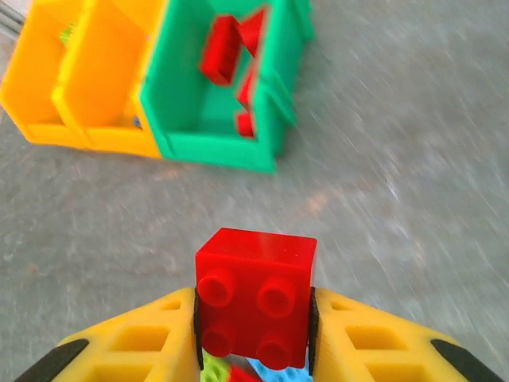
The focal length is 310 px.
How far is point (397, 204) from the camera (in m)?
0.240
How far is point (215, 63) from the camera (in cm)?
30.4
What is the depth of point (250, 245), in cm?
9.0
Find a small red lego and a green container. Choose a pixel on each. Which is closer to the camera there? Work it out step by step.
Small red lego: at (256, 294), depth ≈ 8.1 cm
Green container: at (215, 150), depth ≈ 27.0 cm
Comparison: 8.1 < 27.0
Closer to the camera: small red lego
